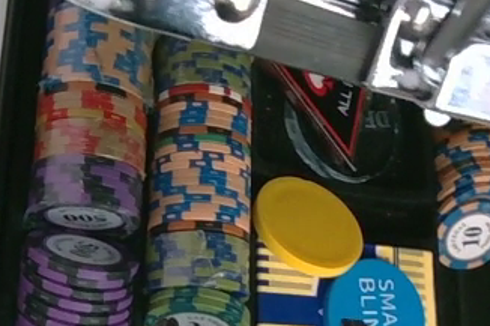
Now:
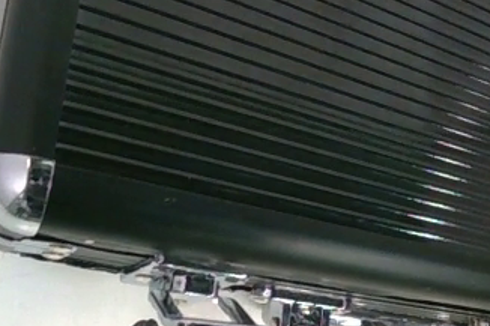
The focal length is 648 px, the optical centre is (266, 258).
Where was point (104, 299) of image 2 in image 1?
out of view
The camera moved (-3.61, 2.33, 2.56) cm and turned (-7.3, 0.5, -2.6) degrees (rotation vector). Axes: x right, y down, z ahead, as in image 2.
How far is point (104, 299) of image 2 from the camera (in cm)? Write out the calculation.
Match in image 1: out of view, so can't triangulate
Depth by eye ~ 21.6 cm
